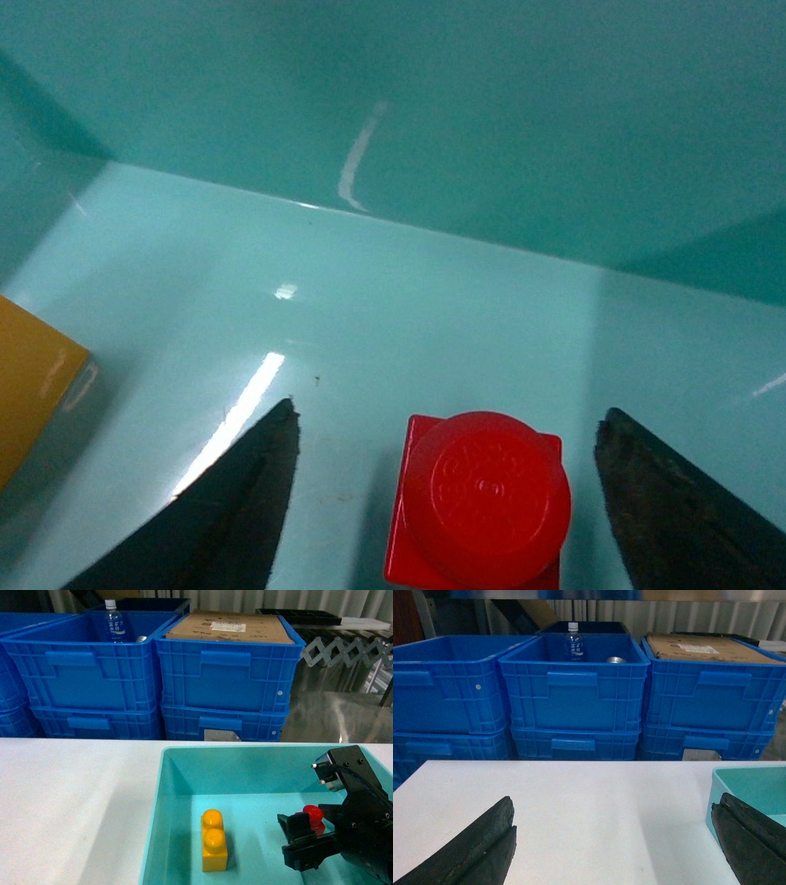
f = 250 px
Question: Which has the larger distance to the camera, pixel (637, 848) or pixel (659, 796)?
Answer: Pixel (659, 796).

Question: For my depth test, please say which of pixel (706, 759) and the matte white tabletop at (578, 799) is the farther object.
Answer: Pixel (706, 759).

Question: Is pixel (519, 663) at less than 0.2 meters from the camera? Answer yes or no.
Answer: No.

